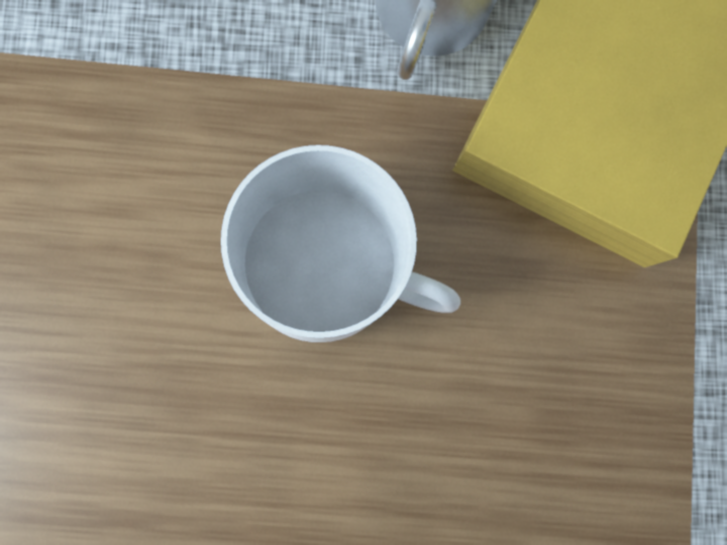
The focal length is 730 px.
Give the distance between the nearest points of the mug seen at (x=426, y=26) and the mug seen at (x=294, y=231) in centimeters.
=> 6.9 cm
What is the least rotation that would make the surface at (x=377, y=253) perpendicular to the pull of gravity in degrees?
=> 0 degrees
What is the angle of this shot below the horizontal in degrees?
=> 82 degrees
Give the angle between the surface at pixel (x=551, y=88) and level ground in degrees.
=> 0 degrees
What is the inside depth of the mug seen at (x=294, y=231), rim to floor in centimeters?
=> 8.6 cm
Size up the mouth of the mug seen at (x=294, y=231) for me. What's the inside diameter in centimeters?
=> 9.4 cm
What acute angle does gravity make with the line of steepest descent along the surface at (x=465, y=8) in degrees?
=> 0 degrees
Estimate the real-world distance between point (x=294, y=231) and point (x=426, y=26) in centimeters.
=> 14.6 cm
